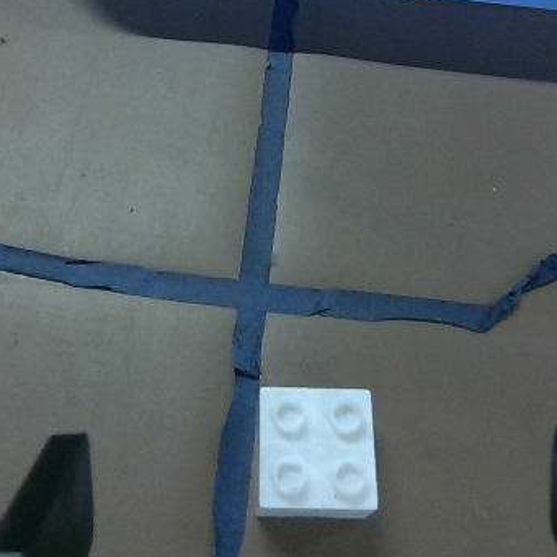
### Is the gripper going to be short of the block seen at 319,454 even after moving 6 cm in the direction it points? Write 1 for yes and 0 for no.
0

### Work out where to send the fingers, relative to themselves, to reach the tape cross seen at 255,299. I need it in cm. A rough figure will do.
left: 1, up: 1, forward: 9

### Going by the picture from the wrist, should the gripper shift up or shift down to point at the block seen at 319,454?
down

